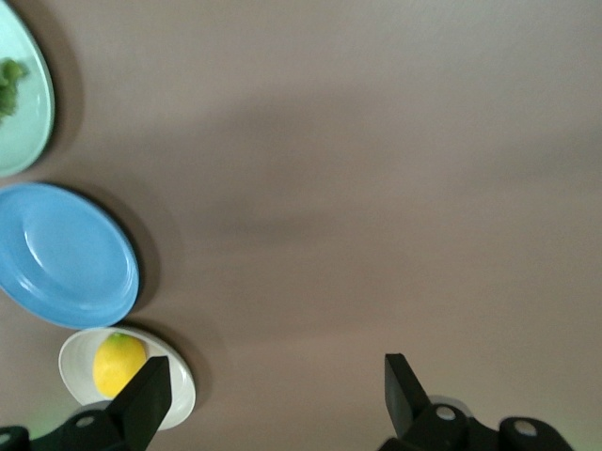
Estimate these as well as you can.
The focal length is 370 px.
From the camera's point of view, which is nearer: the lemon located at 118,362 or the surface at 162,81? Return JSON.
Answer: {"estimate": "surface at 162,81"}
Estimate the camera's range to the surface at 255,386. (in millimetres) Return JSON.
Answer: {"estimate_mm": 510}
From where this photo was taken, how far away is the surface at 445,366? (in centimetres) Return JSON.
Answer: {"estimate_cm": 45.3}
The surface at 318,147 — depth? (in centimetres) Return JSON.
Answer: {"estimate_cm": 35.6}
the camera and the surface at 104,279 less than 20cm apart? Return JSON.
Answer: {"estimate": false}
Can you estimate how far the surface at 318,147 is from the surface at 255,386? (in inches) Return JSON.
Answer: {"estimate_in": 13.7}
